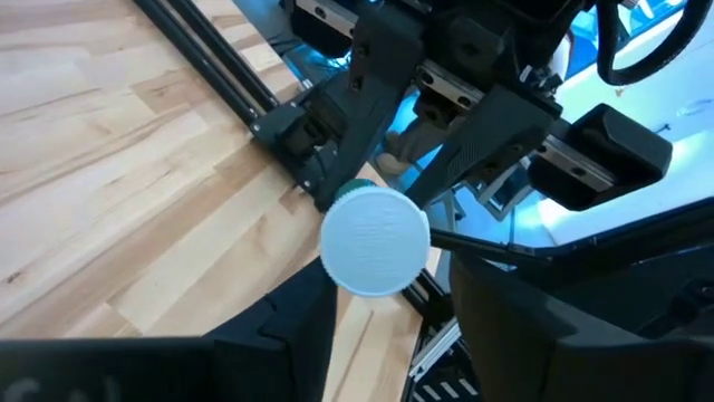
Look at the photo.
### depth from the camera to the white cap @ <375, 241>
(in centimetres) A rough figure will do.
8cm

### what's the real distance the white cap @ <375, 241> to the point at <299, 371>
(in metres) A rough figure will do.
0.03m

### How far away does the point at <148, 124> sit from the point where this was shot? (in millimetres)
423mm

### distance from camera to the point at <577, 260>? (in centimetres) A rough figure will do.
47cm

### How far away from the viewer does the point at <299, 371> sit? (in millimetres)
64mm

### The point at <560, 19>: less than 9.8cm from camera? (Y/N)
N

